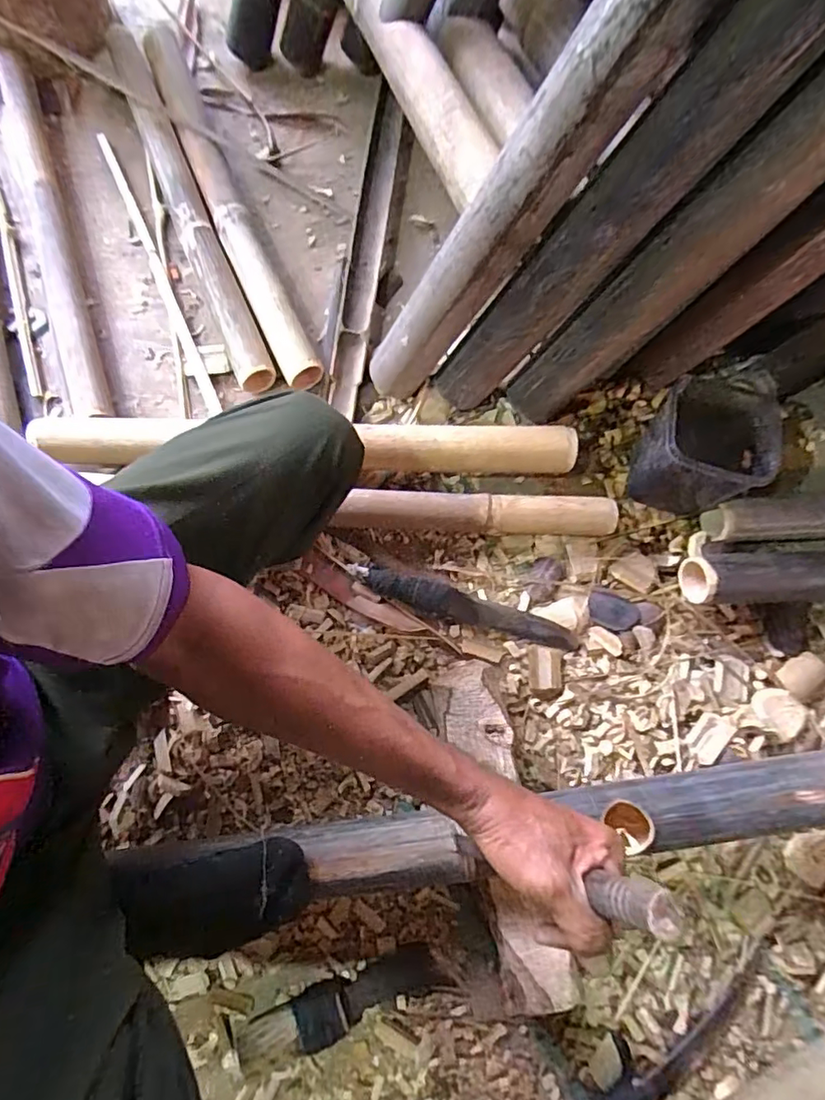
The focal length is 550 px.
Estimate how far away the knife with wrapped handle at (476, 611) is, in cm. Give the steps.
Edges: (351, 566), (569, 651)
Physical size across the line of sight ~ 28.3 cm
Size in pixels = sqrt((569 - 351)**2 + (651 - 566)**2) = 234 px
Distance from the camera = focal length * physical size / size in pixels = 550 * 28.3 / 234 = 66.5 cm
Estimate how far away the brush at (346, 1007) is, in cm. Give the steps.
Edges: (236, 1057), (436, 958)
Physical size across the line of sight ~ 23.1 cm
Size in pixels = sqrt((436 - 236)**2 + (1057 - 958)**2) = 223 px
Distance from the camera = focal length * physical size / size in pixels = 550 * 23.1 / 223 = 57.0 cm
